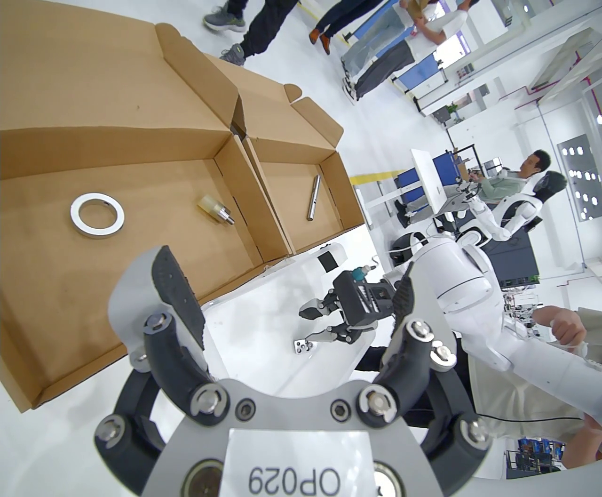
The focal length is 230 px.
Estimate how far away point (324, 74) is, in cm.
234.3
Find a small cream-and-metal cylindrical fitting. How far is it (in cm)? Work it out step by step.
Pixel: (216, 209)
Edges: (201, 198), (233, 223)
Apparent size = √((233 - 201)² + (223 - 198)²) = 41 px
Real size ≈ 6.0 cm
Distance = focal length · real size / apparent size = 230 · 6.0 / 41 = 33.7 cm
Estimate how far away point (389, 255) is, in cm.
237.8
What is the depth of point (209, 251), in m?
0.34
